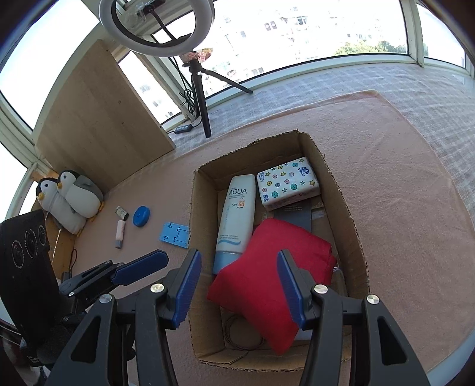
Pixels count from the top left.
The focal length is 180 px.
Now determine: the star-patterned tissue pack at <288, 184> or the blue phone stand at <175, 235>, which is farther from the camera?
That would be the blue phone stand.
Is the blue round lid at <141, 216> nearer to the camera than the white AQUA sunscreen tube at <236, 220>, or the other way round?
The white AQUA sunscreen tube is closest.
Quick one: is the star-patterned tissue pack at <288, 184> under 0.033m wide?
No.
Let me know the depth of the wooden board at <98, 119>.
About 36cm from the camera.
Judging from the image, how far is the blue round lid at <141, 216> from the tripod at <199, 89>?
Roughly 31cm in a straight line.
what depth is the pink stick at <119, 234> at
The depth is 37cm.
